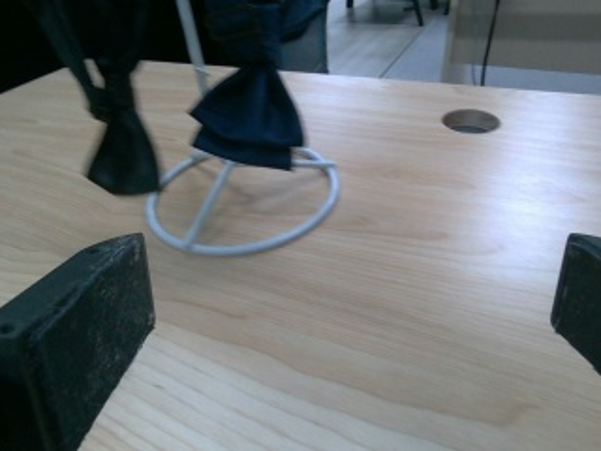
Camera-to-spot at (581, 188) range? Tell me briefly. That's 26.7 centimeters.
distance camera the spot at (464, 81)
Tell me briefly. 139.4 centimeters.
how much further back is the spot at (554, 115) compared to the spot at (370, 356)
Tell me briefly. About 16.4 centimeters further away.
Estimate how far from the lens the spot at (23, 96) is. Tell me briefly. 50.6 centimeters.
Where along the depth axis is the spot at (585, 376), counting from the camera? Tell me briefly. The spot at (585, 376) sits about 16.9 centimeters away.
